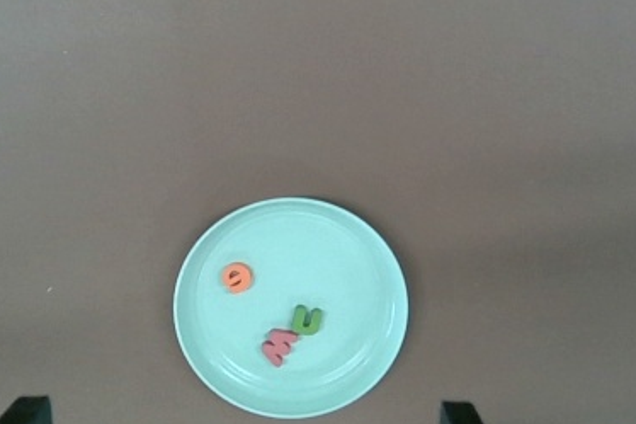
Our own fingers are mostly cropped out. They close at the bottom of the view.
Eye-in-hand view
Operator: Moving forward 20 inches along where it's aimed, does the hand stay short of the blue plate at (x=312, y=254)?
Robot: nope
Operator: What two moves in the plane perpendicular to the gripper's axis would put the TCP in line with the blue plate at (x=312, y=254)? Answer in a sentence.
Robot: Shift 1.2 inches to the right and 2.1 inches down.
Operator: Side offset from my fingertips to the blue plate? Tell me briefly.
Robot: 1.2 inches to the right, more or less.
